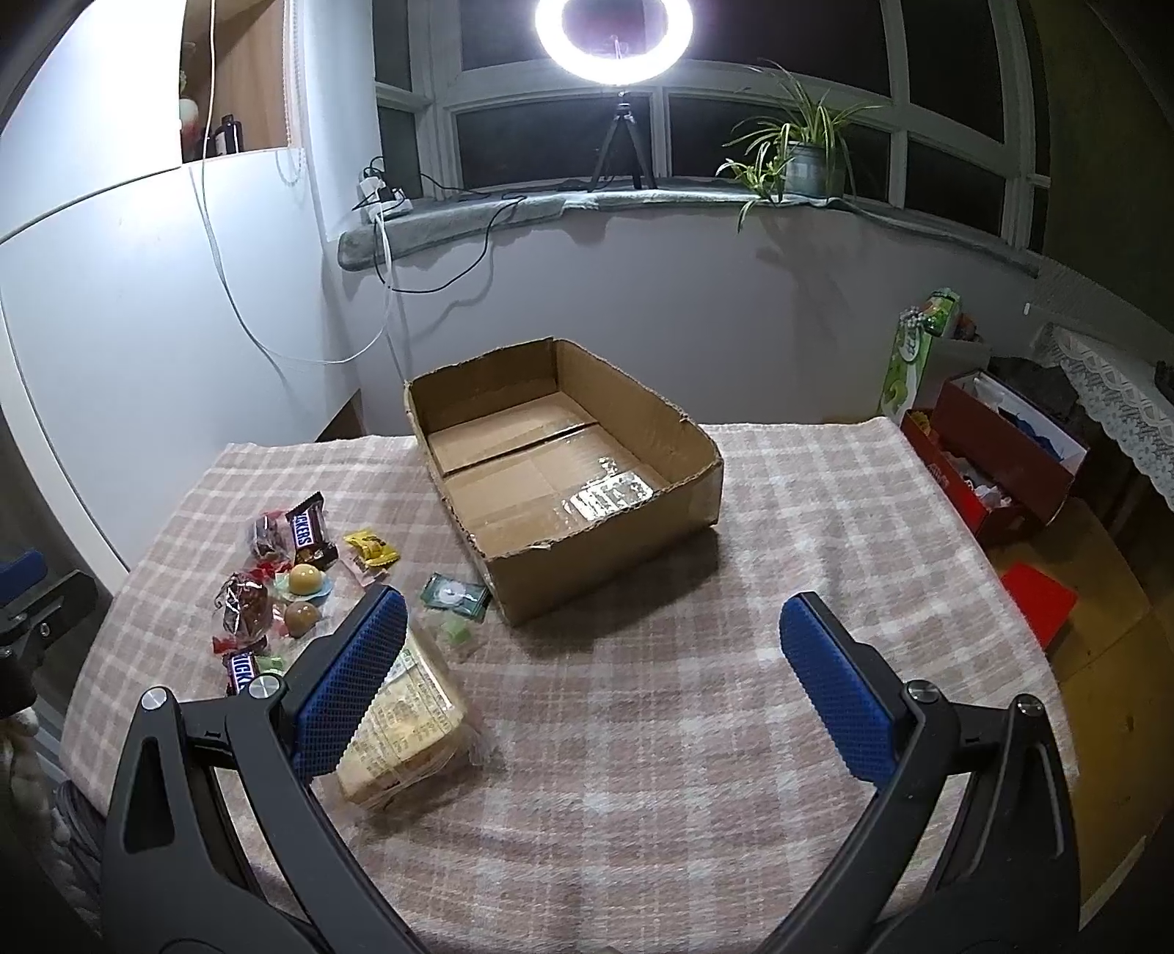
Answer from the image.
**Tell me whether the potted plant is left or right of the box at (564,472) in the image.**
right

**Check this for me: is the box at (564,472) wider than 36 centimeters? Write 1 for yes and 0 for no.**
0

**Is the potted plant at a larger or smaller distance from the camera than the box at (564,472)? Say farther or closer.**
farther

**Starting from the potted plant, which way in the image do you go to reach the box at (564,472): up or down?**
down

